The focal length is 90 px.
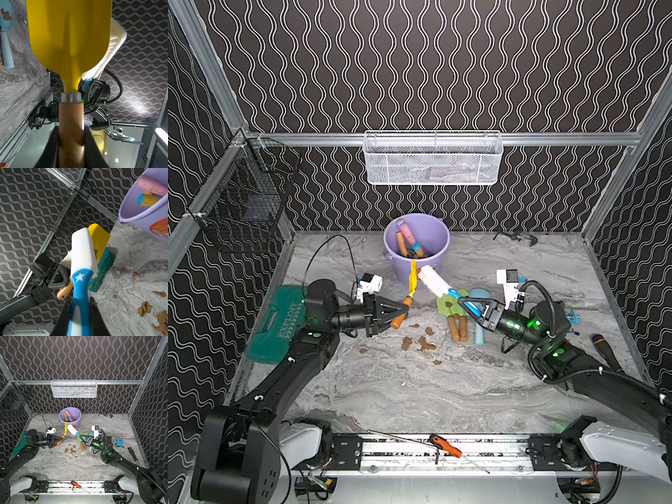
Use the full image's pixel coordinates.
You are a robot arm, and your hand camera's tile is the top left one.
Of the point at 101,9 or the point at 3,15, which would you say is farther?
the point at 3,15

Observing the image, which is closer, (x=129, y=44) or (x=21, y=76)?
(x=21, y=76)

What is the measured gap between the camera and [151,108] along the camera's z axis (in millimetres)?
900

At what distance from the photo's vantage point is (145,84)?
823 millimetres

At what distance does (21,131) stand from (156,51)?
0.973m

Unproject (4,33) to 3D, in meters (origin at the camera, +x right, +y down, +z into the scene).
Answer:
(-0.239, -0.142, 0.251)

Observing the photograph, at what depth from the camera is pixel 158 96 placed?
2.819ft

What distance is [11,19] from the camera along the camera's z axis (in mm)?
279

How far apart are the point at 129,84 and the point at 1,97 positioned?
0.833 metres

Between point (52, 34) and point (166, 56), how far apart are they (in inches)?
36.99

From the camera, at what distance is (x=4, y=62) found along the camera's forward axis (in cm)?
25.8

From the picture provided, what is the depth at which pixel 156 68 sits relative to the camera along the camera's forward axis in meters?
0.785

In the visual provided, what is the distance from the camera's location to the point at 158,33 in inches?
28.23

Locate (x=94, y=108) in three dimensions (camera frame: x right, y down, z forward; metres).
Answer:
(0.047, 0.101, 0.441)

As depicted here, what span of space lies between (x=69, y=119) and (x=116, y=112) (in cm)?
91.3

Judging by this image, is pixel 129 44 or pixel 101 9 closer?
pixel 101 9

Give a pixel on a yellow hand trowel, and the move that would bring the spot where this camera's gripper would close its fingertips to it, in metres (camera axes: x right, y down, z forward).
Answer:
(68,36), offset (-0.003, -0.087, -0.013)

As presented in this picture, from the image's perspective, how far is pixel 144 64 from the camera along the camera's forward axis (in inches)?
30.48
